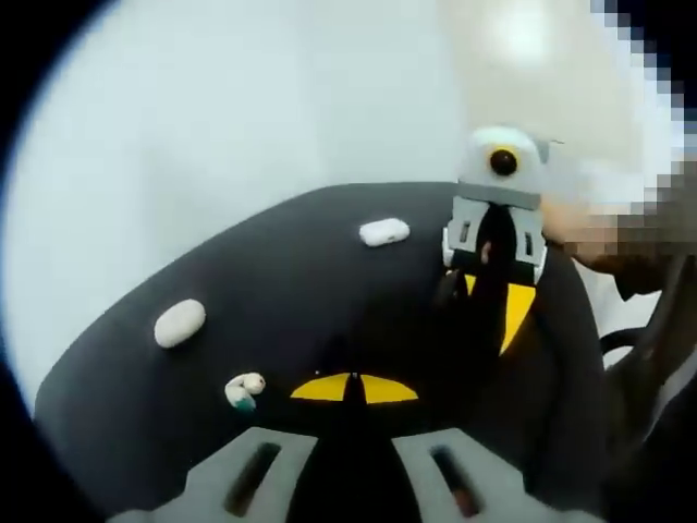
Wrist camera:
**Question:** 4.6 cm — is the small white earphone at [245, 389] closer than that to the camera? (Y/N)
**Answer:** N

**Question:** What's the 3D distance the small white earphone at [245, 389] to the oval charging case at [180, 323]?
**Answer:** The distance is about 11.2 cm.

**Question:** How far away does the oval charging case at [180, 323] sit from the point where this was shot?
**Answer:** 16.3 cm, roughly.

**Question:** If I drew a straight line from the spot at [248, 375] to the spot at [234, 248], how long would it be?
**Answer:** About 30.6 cm, straight-line.

